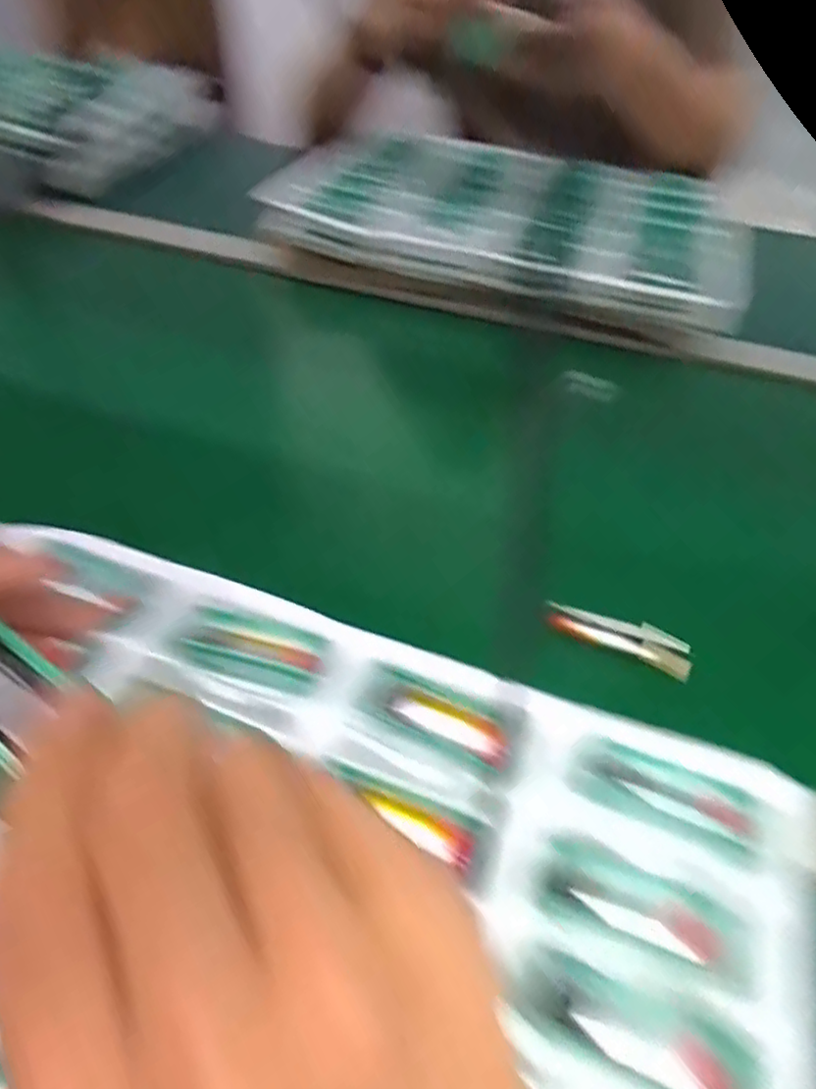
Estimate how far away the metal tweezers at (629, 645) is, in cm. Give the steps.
Opposite edges: (546, 606), (692, 665)
True span parallel to the image plane ~ 9.5 cm
Apparent span = sqrt((692 - 546)**2 + (665 - 606)**2) = 157 px
Focal length ~ 650 px
Depth = focal length * true span / apparent span = 650 * 9.5 / 157 = 39.3 cm
